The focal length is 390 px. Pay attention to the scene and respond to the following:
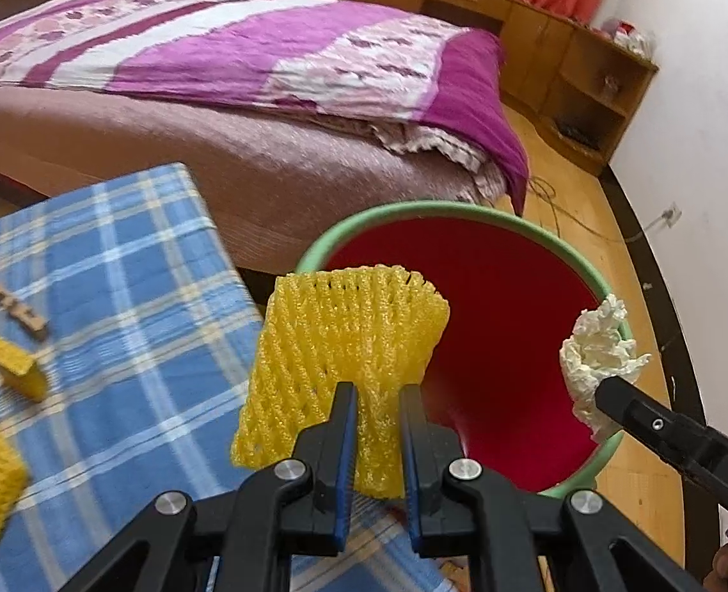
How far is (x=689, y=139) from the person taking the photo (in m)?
1.131

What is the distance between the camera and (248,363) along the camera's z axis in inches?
8.80

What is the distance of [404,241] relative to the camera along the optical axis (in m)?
0.318

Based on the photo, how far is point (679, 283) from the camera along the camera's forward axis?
1.094 meters

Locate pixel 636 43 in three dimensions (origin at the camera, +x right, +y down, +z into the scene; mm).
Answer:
(1510, -1428, 1462)

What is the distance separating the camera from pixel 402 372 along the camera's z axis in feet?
0.385

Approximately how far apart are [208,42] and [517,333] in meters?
0.984

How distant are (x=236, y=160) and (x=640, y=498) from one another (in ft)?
3.982

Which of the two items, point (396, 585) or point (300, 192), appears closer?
point (396, 585)

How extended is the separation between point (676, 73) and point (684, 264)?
40.99 inches

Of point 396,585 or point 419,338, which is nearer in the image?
point 419,338

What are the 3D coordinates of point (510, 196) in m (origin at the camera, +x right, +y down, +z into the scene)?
(0.248, -0.170, 0.623)

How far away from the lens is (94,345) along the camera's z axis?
0.669 feet

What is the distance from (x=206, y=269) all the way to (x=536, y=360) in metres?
0.295

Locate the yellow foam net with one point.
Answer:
(343,363)

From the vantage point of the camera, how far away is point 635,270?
4.608 ft

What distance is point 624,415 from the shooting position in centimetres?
14.5
